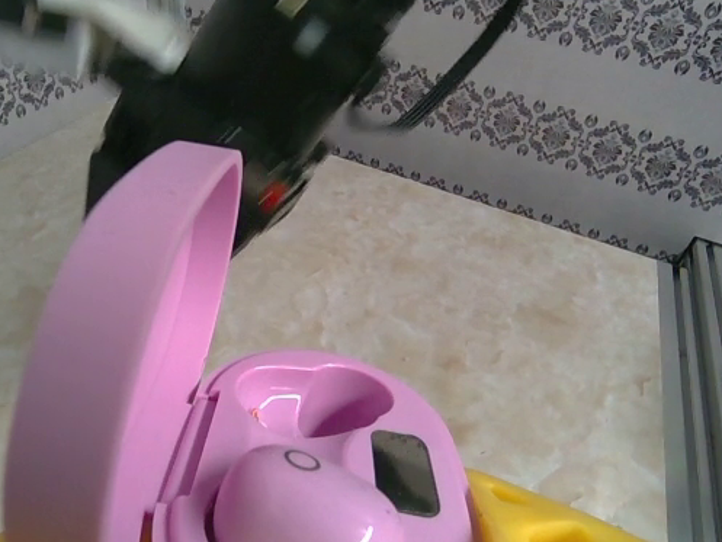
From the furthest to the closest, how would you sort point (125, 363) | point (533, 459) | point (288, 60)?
point (533, 459), point (288, 60), point (125, 363)

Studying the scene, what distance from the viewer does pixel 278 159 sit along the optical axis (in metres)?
0.18

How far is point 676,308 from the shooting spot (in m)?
0.62

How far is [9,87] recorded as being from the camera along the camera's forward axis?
0.59 meters

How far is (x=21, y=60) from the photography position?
0.636 ft

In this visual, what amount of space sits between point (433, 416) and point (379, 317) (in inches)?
16.68

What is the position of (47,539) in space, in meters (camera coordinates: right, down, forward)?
(-0.029, 0.025, 0.049)

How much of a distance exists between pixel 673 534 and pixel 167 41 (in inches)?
16.95

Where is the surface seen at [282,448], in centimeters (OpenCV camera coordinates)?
(-0.9, 2.1, 6.5)

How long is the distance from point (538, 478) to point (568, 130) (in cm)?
43.3

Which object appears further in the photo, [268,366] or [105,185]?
[105,185]

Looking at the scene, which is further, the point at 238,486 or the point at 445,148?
the point at 445,148

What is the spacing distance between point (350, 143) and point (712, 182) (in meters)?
0.43

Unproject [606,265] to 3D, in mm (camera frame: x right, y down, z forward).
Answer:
(262, -6, 634)

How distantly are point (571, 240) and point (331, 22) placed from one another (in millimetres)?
545

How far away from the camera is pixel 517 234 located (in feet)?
2.14

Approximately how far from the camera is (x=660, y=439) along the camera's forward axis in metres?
0.46

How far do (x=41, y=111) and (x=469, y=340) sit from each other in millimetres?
545

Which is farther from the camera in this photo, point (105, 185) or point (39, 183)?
point (39, 183)

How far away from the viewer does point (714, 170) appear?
2.163ft

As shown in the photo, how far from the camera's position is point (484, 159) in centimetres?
74.5

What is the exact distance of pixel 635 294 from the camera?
60.2 cm

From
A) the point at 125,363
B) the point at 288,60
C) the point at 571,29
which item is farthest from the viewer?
the point at 571,29
